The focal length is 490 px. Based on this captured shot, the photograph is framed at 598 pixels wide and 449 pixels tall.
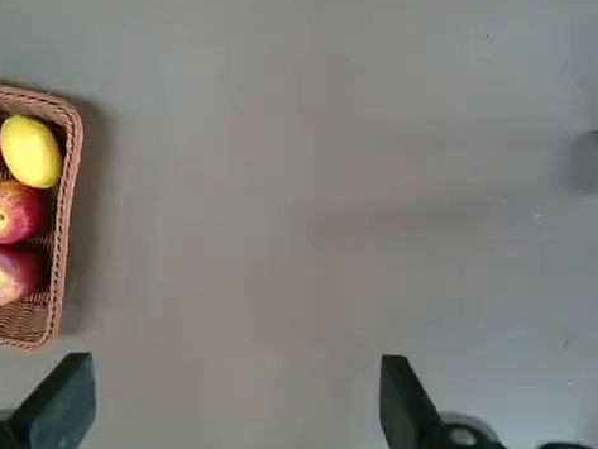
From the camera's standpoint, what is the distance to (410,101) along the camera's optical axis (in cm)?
57.7

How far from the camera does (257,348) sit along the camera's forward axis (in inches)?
25.21

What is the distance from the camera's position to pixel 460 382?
2.182 feet

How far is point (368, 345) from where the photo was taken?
0.647 metres

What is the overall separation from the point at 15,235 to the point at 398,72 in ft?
1.550

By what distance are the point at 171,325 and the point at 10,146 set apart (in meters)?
0.287

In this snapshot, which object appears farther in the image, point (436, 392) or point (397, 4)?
point (436, 392)

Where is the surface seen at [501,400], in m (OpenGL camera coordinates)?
(0.266, -0.232, -0.674)

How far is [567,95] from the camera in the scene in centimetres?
58.5

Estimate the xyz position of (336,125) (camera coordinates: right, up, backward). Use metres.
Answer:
(0.044, 0.117, -0.580)

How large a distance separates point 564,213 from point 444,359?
236mm

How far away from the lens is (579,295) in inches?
25.37

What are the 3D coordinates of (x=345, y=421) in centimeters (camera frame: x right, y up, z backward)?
(6.1, -26.3, -67.1)

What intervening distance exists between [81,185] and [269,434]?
1.345 feet

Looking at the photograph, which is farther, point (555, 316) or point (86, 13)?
point (555, 316)

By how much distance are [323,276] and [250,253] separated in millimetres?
95

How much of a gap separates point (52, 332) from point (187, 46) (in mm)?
367

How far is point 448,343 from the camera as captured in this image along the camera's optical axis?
651mm

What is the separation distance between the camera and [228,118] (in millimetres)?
571

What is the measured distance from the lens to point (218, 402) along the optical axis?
0.656 m

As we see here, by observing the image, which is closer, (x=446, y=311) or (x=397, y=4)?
(x=397, y=4)
